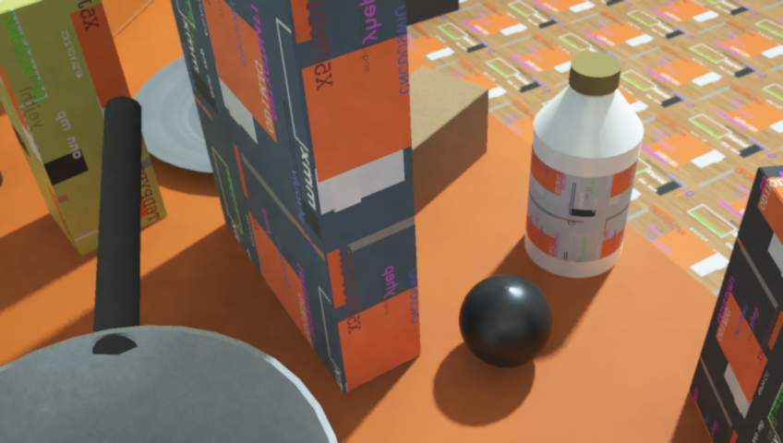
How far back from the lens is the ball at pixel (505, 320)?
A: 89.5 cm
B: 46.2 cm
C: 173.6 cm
B: 46.2 cm
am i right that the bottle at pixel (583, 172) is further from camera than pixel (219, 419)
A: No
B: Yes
B: Yes
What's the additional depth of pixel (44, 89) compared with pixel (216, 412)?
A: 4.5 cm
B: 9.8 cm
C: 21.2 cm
B: 9.8 cm
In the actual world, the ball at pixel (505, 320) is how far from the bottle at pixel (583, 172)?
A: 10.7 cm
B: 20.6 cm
A: 10.7 cm
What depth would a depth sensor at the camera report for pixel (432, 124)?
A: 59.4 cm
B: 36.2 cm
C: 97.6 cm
A: 59.4 cm
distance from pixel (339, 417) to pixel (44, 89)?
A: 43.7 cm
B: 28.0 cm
B: 28.0 cm
